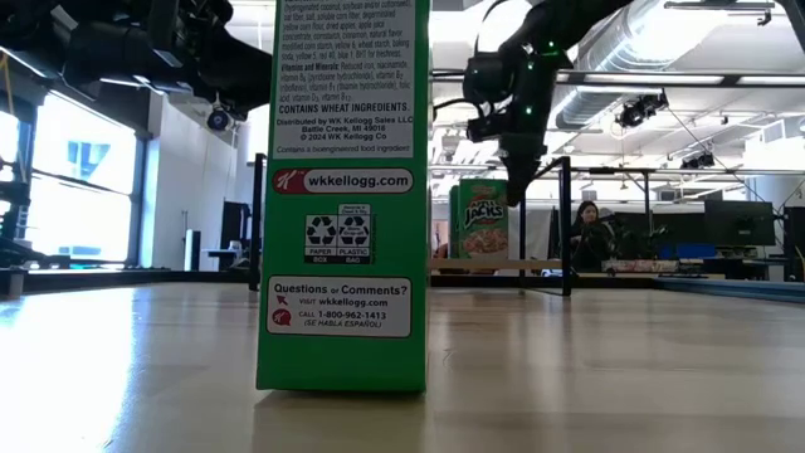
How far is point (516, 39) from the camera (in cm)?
56.7
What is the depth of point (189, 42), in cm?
35.5
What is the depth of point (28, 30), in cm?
36.9
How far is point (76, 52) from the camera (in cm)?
38.6
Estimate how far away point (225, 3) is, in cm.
43.1
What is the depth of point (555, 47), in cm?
57.7
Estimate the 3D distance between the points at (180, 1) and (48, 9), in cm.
15.2
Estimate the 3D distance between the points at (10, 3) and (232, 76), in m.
0.203
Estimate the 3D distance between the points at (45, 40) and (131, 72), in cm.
7.4
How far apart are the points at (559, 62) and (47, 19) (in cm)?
56.9
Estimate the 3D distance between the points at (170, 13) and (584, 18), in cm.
49.0
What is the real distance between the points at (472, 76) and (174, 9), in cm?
41.6
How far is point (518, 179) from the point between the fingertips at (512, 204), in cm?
4.1
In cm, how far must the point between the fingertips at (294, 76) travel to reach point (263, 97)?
4.7
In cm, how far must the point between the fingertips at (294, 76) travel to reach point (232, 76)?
6.4
